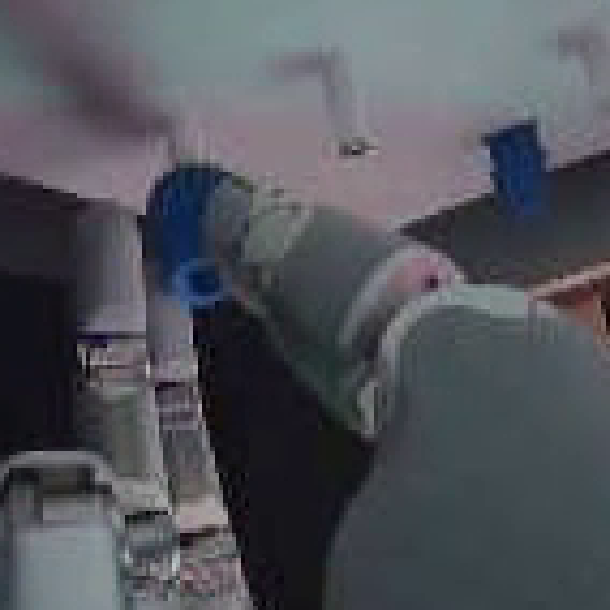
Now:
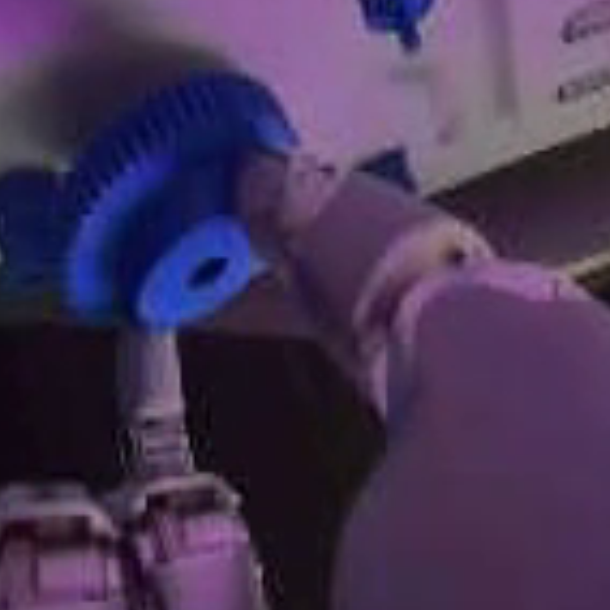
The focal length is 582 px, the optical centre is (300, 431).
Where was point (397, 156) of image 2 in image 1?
[528, 128]
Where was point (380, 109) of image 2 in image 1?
[534, 81]
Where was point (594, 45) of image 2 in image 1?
out of view
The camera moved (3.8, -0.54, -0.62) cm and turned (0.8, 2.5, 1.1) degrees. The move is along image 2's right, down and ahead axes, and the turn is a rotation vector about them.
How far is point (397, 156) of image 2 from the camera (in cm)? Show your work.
In image 1: (528, 128)
Lens distortion: too large to triangulate
Depth by eye ≈ 19.8 cm
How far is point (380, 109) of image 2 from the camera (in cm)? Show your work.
In image 1: (534, 81)
Lens distortion: too large to triangulate
Depth by eye ≈ 16.6 cm
